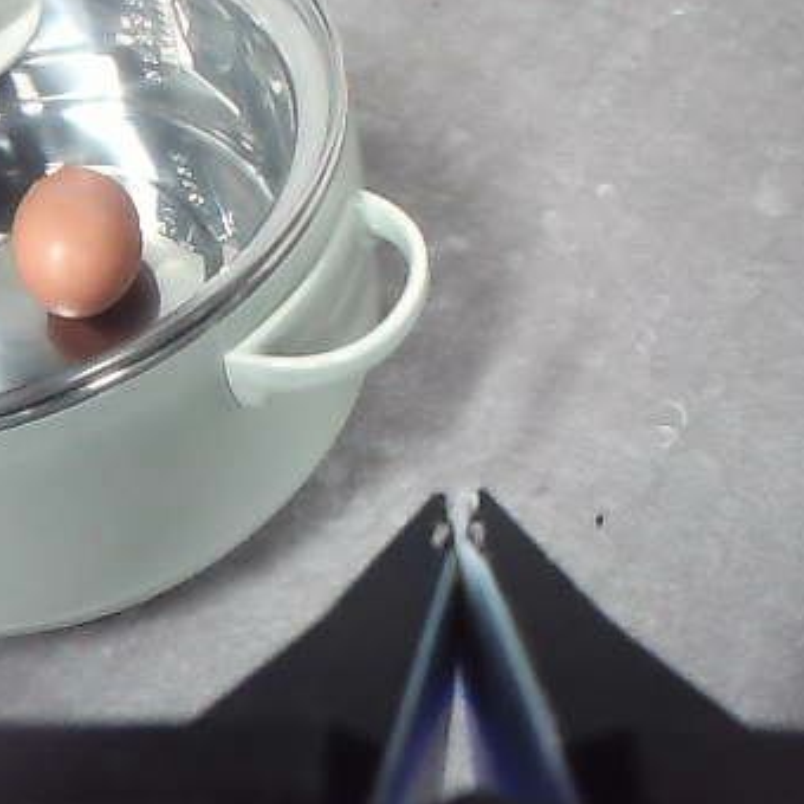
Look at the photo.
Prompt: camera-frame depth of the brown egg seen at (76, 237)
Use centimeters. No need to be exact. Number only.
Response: 36

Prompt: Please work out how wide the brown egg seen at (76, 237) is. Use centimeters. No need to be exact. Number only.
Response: 4

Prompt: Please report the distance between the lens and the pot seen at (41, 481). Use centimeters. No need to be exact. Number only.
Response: 28

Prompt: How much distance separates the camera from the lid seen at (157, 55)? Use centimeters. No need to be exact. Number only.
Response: 41

